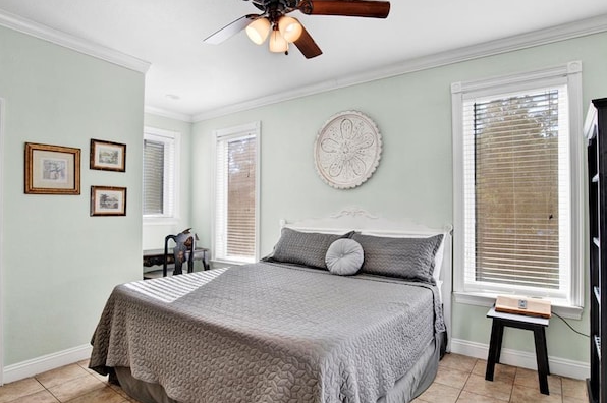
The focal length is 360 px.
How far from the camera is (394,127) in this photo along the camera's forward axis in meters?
3.46

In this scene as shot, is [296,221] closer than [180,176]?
Yes

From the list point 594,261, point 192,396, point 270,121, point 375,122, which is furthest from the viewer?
point 270,121

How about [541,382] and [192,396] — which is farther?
[541,382]

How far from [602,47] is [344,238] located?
2416mm

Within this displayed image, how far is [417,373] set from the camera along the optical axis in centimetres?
229

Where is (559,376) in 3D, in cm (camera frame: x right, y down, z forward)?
(192, 131, 264)

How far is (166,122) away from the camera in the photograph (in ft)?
16.5

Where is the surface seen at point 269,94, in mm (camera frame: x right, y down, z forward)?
(-413, -1303, 4350)

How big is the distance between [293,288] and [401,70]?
2293 millimetres

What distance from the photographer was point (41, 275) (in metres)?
2.80

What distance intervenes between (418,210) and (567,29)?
1.76 meters

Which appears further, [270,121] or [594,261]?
[270,121]

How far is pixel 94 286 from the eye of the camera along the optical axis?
314cm

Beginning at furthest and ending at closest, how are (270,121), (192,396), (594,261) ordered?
(270,121) > (594,261) > (192,396)

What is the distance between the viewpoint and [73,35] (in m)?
2.93

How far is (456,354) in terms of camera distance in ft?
10.0

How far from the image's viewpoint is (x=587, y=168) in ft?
8.41

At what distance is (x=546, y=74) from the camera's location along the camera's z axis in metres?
2.75

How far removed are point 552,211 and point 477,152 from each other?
0.74 meters

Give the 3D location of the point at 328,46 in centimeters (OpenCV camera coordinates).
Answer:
(21, -133, 307)

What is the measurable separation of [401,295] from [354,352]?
893 mm

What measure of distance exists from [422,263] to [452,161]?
97 centimetres
